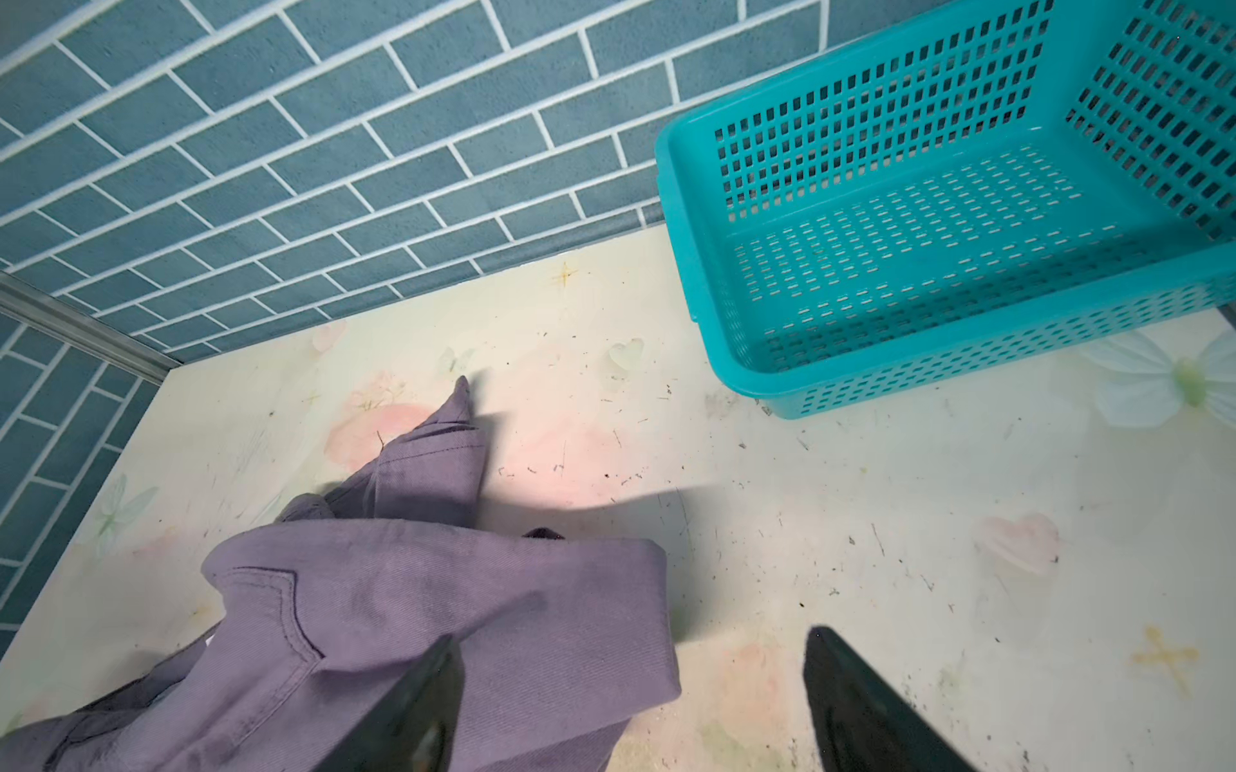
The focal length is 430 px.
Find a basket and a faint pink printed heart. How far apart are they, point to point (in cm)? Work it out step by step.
Basket: at (955, 202), depth ≈ 36.7 cm
Faint pink printed heart: at (1023, 542), depth ≈ 24.9 cm
Difference across the image ≈ 23.7 cm
Depth difference = 36.7 - 24.9 = 11.8 cm
Total distance = √(difference across the image² + depth difference²) = √(23.7² + 11.8²) = 26.5 cm
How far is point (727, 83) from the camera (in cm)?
37.9
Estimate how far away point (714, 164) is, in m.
0.374
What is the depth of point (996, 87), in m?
0.349
